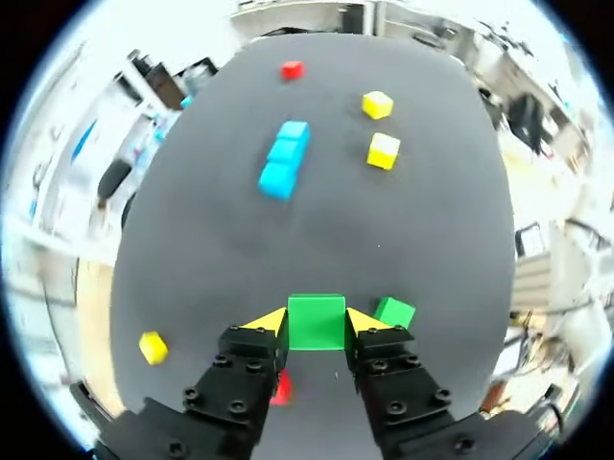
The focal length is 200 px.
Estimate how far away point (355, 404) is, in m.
0.17
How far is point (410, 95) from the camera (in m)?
0.28
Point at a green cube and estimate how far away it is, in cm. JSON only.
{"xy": [317, 315], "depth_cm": 9.9}
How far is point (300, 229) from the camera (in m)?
0.23
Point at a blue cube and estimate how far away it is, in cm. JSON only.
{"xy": [278, 177], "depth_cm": 21.6}
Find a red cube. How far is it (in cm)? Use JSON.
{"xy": [293, 69], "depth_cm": 29.0}
